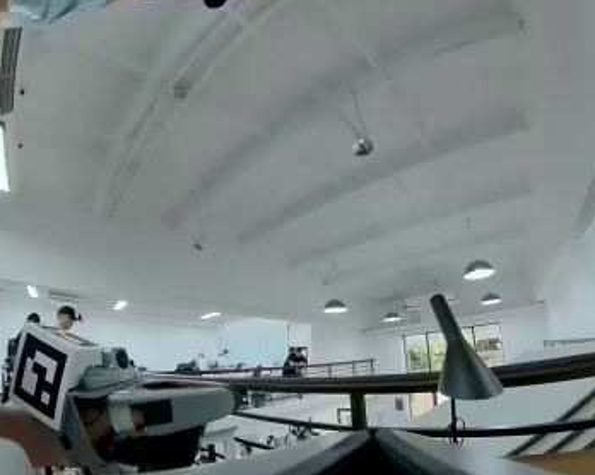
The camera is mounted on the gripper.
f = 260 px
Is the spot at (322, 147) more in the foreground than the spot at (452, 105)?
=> No.
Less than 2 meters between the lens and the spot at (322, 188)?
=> No.
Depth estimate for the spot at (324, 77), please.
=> Around 2.75 meters.
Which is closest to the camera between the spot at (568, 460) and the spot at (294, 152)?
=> The spot at (568, 460).
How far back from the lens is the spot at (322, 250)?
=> Around 6.10 meters.
